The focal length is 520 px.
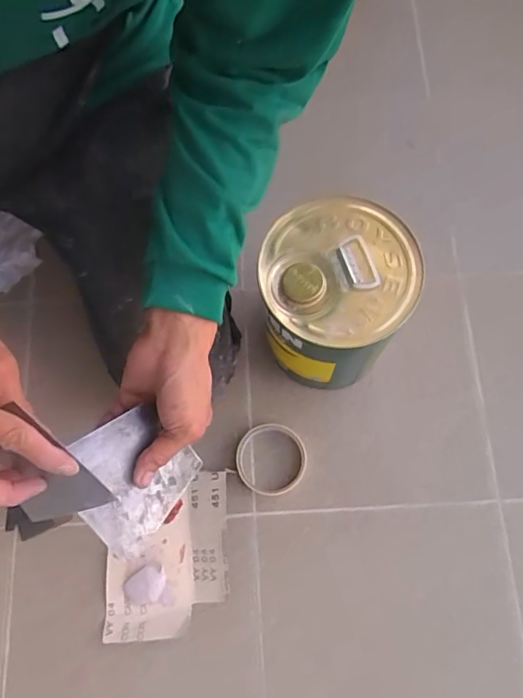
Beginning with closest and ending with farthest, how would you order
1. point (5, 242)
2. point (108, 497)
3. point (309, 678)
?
point (108, 497)
point (309, 678)
point (5, 242)

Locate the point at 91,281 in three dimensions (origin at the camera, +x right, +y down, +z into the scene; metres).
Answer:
(-0.180, -0.071, 0.553)

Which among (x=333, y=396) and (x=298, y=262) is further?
(x=333, y=396)

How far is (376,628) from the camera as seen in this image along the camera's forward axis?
0.65 meters

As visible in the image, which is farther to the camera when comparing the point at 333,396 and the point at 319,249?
the point at 333,396

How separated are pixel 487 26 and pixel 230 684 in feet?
3.98

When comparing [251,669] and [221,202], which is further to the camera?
[251,669]

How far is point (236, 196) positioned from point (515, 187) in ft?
2.79

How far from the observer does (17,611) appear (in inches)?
24.30

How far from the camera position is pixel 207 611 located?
60.9 centimetres

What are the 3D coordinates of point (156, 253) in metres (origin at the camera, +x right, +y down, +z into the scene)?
(-0.082, -0.074, 0.407)

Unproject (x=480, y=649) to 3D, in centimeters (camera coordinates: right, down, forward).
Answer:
(25.1, 34.5, 60.0)

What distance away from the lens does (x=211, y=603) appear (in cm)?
60.8

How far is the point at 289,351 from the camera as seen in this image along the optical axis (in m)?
0.57

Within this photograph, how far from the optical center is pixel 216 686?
59.2 cm

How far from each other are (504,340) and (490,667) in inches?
24.91

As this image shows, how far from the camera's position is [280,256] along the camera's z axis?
1.728ft

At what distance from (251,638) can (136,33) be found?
0.63 m

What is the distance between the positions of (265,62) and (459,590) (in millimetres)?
601

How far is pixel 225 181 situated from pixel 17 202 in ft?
0.82

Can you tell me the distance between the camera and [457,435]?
643mm

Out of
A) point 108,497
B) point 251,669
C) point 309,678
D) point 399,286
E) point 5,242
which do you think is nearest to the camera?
point 108,497

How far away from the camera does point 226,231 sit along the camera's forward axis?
410 millimetres
